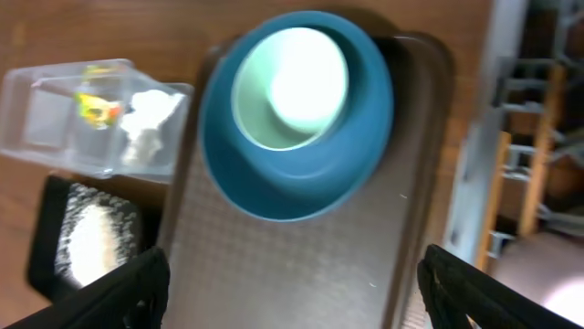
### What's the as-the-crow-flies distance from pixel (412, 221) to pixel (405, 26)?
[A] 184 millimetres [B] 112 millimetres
[A] 184 millimetres

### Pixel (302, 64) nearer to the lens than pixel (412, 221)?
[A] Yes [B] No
[B] No

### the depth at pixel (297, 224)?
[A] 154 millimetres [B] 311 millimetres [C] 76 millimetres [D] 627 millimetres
[B] 311 millimetres

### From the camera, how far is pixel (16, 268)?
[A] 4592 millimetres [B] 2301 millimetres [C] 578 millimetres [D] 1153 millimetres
[C] 578 millimetres

